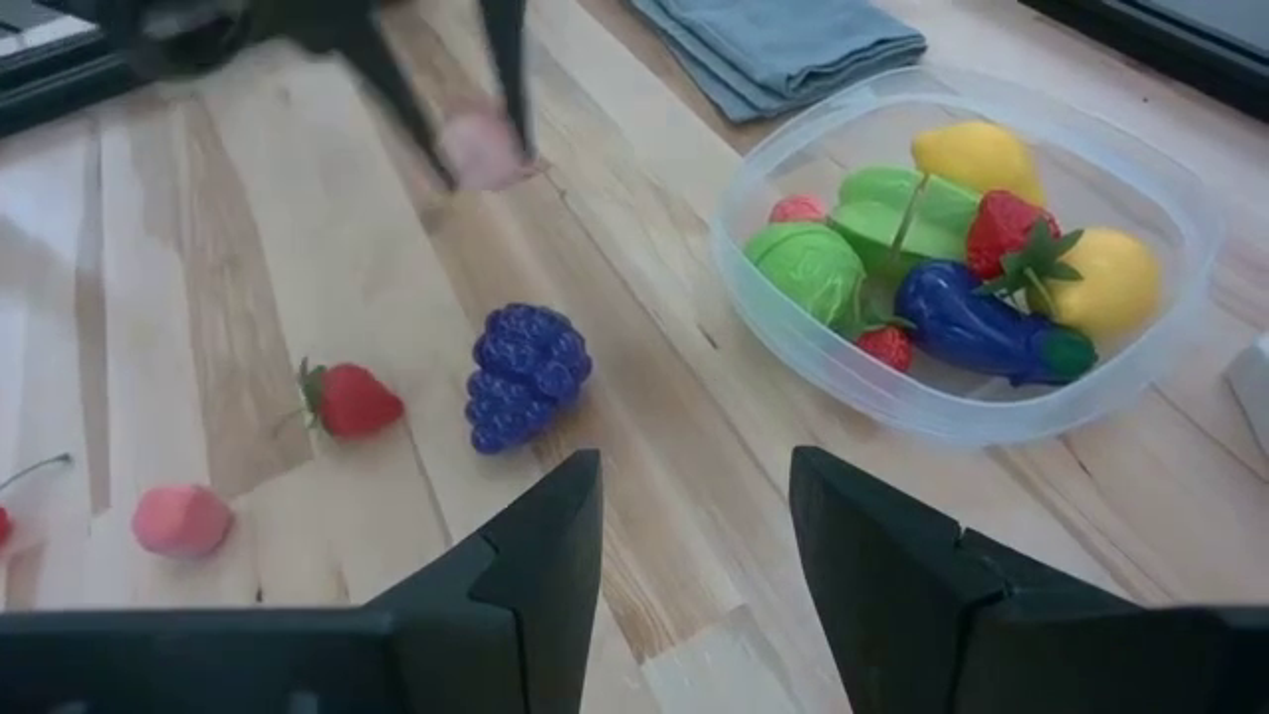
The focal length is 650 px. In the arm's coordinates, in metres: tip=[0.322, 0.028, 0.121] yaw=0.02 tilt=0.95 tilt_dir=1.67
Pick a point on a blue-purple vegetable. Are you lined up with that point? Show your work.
Blue-purple vegetable: at (972, 330)
Where the gripper would land if it went straight down: (710, 636)
Offset right in the picture ≈ 0.105 m
Offset up in the picture ≈ 0.098 m
Picture right, in the arm's axes = (cos(yaw), sin(yaw)) = (cos(0.02), sin(0.02)) = (1.000, 0.020)
Picture up, in the arm's axes = (-sin(yaw), cos(yaw)) = (-0.020, 1.000)
Move = offset right × picture right + offset up × picture up = 0.105 × (1.000, 0.020) + 0.098 × (-0.020, 1.000) = (0.103, 0.100) m
Goal = tip + move = (0.322, 0.028) + (0.103, 0.100) = (0.425, 0.128) m
Length of the move = √(0.103² + 0.100²) = 0.144 m
Lined up (within 0.02 m)? 0.144 ≥ 0.02, so no
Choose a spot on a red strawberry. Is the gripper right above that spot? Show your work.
Red strawberry: at (349, 403)
Where the gripper would land if it went straight down: (710, 636)
Offset right in the picture ≈ -0.148 m
Offset up in the picture ≈ 0.093 m
Picture right, in the arm's axes = (cos(yaw), sin(yaw)) = (cos(0.02), sin(0.02)) = (1.000, 0.020)
Picture up, in the arm's axes = (-sin(yaw), cos(yaw)) = (-0.020, 1.000)
Move = offset right × picture right + offset up × picture up = -0.148 × (1.000, 0.020) + 0.093 × (-0.020, 1.000) = (-0.150, 0.090) m
Goal = tip + move = (0.322, 0.028) + (-0.150, 0.090) = (0.172, 0.118) m
Length of the move = √((-0.150)² + 0.090²) = 0.175 m
Lined up (within 0.02 m)? 0.175 ≥ 0.02, so no
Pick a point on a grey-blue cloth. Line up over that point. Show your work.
Grey-blue cloth: at (768, 52)
Where the gripper would land if it went straight down: (710, 636)
Offset right in the picture ≈ 0.057 m
Offset up in the picture ≈ 0.332 m
Picture right, in the arm's axes = (cos(yaw), sin(yaw)) = (cos(0.02), sin(0.02)) = (1.000, 0.020)
Picture up, in the arm's axes = (-sin(yaw), cos(yaw)) = (-0.020, 1.000)
Move = offset right × picture right + offset up × picture up = 0.057 × (1.000, 0.020) + 0.332 × (-0.020, 1.000) = (0.050, 0.333) m
Goal = tip + move = (0.322, 0.028) + (0.050, 0.333) = (0.372, 0.361) m
Length of the move = √(0.050² + 0.333²) = 0.337 m
Lined up before the move (within 0.02 m)? 0.337 ≥ 0.02, so no
